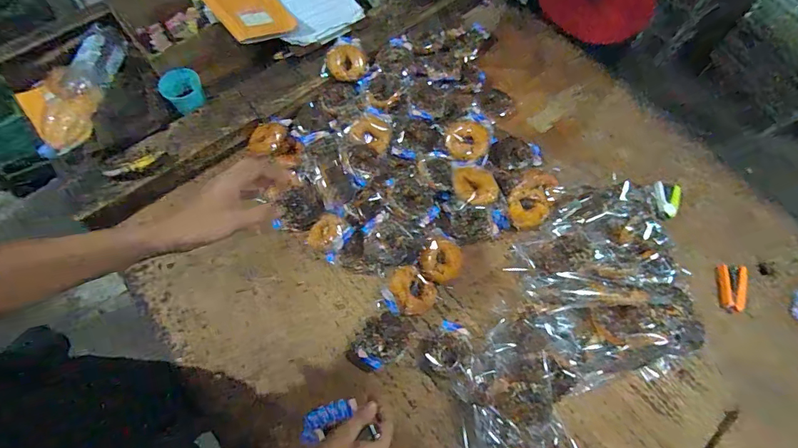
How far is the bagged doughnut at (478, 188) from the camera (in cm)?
88.9
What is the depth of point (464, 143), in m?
0.93
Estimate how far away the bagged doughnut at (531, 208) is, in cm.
90.7
